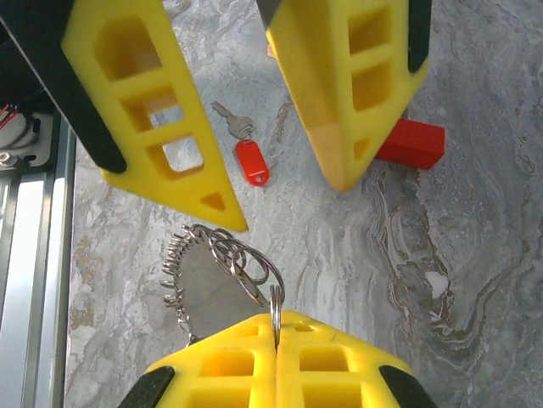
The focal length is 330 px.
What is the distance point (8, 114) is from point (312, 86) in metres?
0.336

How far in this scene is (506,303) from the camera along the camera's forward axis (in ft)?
0.872

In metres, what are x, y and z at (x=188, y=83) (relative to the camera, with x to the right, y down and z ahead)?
(-0.017, -0.025, 0.068)

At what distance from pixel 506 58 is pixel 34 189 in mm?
511

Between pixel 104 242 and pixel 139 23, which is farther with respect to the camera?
pixel 104 242

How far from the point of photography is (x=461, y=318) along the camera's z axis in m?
0.260

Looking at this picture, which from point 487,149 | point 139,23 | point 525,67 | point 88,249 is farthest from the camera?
point 525,67

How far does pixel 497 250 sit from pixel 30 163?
16.50 inches

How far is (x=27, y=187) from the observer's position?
292 mm

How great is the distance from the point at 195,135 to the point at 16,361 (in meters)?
0.268

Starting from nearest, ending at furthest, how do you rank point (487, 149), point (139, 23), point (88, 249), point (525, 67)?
point (139, 23)
point (88, 249)
point (487, 149)
point (525, 67)

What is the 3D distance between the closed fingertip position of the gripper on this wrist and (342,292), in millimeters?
184

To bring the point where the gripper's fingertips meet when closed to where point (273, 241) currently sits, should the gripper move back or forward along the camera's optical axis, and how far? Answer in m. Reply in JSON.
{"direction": "forward", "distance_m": 0.186}

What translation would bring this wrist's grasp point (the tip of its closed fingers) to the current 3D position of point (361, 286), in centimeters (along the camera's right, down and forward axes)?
(7.0, 3.1, 17.4)

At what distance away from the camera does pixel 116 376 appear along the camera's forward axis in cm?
23.5

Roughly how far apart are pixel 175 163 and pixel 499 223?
0.978 ft

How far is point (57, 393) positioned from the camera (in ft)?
0.757

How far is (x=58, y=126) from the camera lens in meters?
0.316

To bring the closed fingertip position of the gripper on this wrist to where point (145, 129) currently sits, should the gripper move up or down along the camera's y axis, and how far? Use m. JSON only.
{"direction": "up", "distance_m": 0.052}

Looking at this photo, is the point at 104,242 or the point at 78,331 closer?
the point at 78,331

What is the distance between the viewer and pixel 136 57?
0.071 m

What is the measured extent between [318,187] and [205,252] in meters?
0.170

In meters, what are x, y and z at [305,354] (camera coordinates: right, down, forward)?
(0.007, 0.032, 0.071)

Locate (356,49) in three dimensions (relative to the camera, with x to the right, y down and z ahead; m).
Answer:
(0.021, -0.039, 0.082)

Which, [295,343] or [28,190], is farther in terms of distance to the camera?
[28,190]

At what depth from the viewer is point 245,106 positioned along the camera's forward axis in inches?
13.16

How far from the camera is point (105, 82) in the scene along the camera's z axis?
6.4cm
